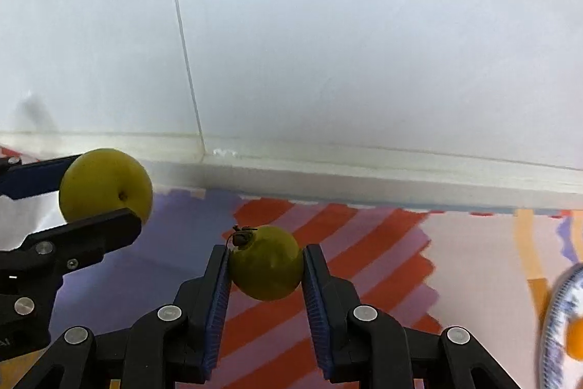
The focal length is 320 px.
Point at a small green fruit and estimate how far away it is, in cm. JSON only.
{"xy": [265, 263], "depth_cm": 10.0}
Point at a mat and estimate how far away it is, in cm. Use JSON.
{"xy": [398, 279], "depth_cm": 22.1}
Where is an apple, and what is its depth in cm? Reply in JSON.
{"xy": [106, 183], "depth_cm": 13.0}
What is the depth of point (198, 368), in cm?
6.3
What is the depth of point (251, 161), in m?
0.28
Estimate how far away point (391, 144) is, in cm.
25.2
